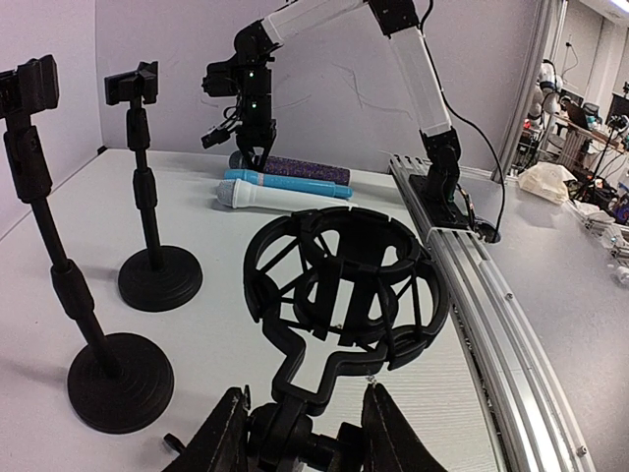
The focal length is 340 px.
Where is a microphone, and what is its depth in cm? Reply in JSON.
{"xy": [237, 194], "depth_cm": 53.0}
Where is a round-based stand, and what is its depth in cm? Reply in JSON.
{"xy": [121, 405], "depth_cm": 23.8}
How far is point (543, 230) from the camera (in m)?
0.61
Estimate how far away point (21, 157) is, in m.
0.13
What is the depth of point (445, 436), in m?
0.26
